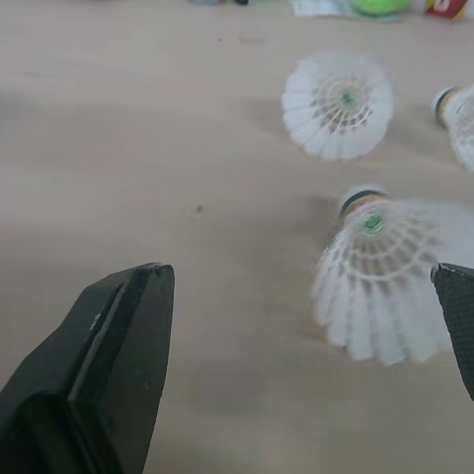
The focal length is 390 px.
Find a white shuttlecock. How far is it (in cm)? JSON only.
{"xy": [338, 108], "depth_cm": 24.5}
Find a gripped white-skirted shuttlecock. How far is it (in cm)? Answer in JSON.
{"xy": [377, 306], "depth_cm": 15.7}
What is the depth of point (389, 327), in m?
0.151
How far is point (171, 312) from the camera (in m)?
0.099
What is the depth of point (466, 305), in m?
0.088
